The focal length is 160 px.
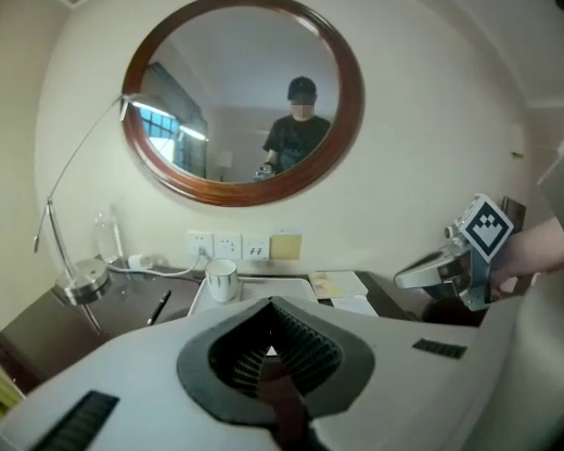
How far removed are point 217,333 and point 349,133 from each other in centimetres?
56.9

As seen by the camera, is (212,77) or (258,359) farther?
(212,77)

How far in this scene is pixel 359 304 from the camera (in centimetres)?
45.1

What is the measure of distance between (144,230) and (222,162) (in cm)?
37.9

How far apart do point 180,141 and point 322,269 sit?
649 mm

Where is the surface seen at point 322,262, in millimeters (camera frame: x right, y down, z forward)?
(150, 139, 595)

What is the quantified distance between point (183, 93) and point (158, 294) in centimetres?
60.6

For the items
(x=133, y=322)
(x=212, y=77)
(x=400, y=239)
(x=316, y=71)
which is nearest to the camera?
(x=133, y=322)

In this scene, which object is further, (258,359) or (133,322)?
(133,322)

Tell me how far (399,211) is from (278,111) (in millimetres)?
582

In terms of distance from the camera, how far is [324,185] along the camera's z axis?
0.512m

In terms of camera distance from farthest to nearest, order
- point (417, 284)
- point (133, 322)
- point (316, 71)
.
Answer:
point (316, 71) > point (133, 322) > point (417, 284)

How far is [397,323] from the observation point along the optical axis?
68mm

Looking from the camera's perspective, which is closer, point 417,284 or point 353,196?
point 417,284

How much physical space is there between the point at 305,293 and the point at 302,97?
1.939 ft

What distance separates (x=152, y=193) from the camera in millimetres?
441

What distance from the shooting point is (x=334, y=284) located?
0.518m

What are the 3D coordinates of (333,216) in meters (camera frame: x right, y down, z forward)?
(0.176, -0.030, 0.547)

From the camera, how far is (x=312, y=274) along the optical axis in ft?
1.835

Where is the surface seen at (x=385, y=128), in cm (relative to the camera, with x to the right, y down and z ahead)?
(37.6, -33.9, 47.8)

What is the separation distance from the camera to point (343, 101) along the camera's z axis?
426 mm

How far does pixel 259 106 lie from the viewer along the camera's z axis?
1.324ft

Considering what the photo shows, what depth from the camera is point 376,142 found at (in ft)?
1.610
